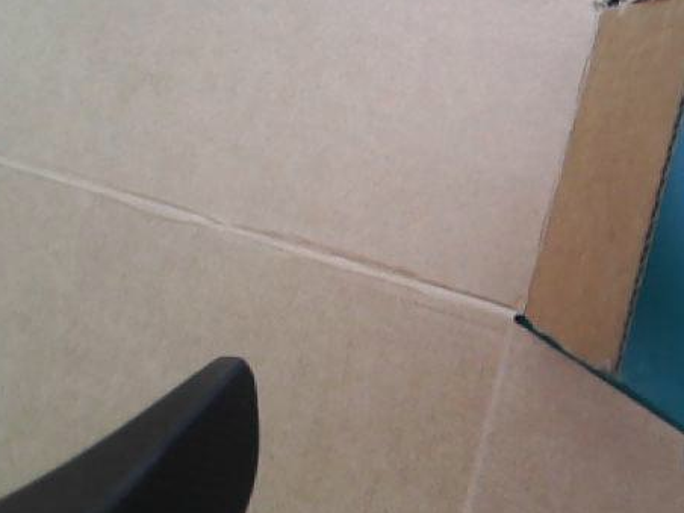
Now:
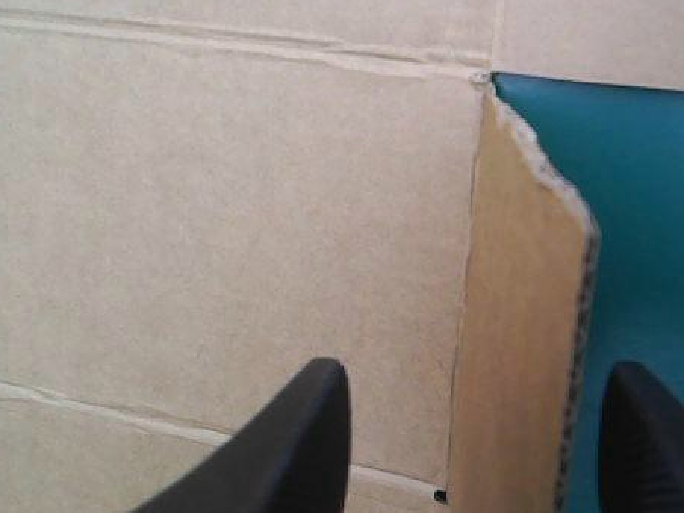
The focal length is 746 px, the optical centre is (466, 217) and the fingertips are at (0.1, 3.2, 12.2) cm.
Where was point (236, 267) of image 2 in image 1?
[390, 129]
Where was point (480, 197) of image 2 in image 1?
[592, 77]
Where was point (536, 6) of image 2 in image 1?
out of view
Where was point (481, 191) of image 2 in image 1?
[595, 72]
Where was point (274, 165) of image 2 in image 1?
[436, 54]
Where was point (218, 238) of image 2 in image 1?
[381, 106]
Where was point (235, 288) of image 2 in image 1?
[385, 145]
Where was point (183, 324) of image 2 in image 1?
[340, 171]
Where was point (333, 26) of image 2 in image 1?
out of view
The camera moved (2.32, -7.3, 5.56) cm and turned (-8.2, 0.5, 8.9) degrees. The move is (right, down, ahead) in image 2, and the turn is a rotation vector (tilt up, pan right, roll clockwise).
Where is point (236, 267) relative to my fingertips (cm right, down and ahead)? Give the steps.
Match in image 1: (390, 129)
Lens distortion: small
Corrected for the turn = (390, 129) rotated by (8.2, -0.5, -8.9) degrees = (360, 32)
Parallax in y = 32 - 267 = -235 px
Pixels from centre = 32 - 217 = -185 px
Depth = (focal length · move down - pixels from centre · move ahead) / parallax = (746 · (-7.3) - (-185) · 5.56) / (-235) = (-5445.8 - (-1028.6)) / (-235) = -4417.2 / (-235) = 18.8 cm
Right of the camera = (x - centre x) · depth / focal length = (236 - 466) · 18.8 / 746 = -5.8 cm
Down from the camera = (y - centre y) · depth / focal length = (267 - 217) · 18.8 / 746 = 1.3 cm
Offset = (right, down, depth) - fingertips = (-5.8, 1.3, 18.8) - (0.1, 3.2, 12.2) = (-5.9, -1.9, 6.6) cm
Would closing now pinch that exact spot? no
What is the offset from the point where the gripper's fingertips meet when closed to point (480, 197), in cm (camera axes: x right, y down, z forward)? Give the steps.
Match in image 1: (592, 77)
Lens distortion: small
Corrected for the turn = (592, 77) rotated by (8.2, -0.5, -8.9) degrees = (558, -55)
Parallax in y = -55 - 197 = -252 px
Pixels from centre = -55 - 217 = -272 px
Depth = (focal length · move down - pixels from centre · move ahead) / parallax = (746 · (-7.3) - (-272) · 5.56) / (-252) = (-5445.8 - (-1512.32)) / (-252) = -3933.48 / (-252) = 15.6 cm
Right of the camera = (x - centre x) · depth / focal length = (480 - 466) · 15.6 / 746 = 0.3 cm
Down from the camera = (y - centre y) · depth / focal length = (197 - 217) · 15.6 / 746 = -0.4 cm
Offset = (right, down, depth) - fingertips = (0.3, -0.4, 15.6) - (0.1, 3.2, 12.2) = (0.2, -3.6, 3.4) cm
Would closing now pinch that exact spot? no
